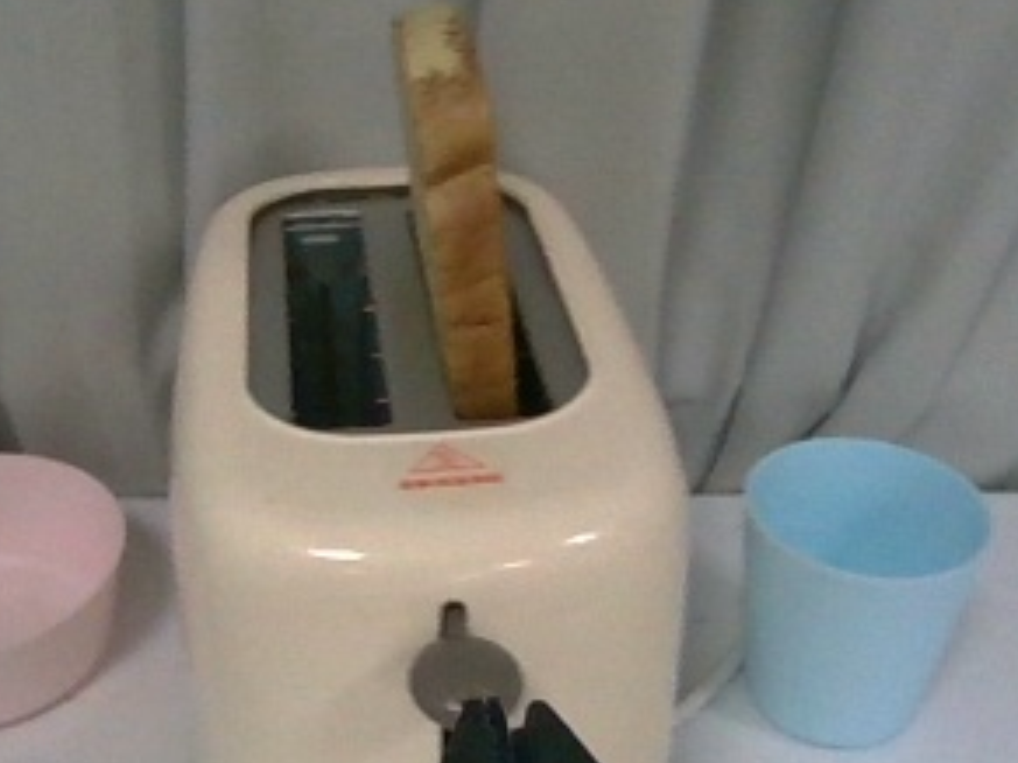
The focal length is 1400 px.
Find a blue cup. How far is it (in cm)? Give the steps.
Position in the image: (869, 537)
Endpoints: (867, 442), (867, 743)
Span in the image = 743 - 442 = 301 px
Physical span ≈ 10.0 cm
Depth = focal length * physical span / span in the image = 1400 * 10.0 / 301 = 46.5 cm
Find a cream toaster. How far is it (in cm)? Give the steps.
Position in the image: (362, 530)
Endpoints: (180, 579), (683, 579)
Span in the image = 683 - 180 = 503 px
Physical span ≈ 11.9 cm
Depth = focal length * physical span / span in the image = 1400 * 11.9 / 503 = 33.1 cm
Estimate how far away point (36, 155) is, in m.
0.47
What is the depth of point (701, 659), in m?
0.50
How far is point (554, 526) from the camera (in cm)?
31.3
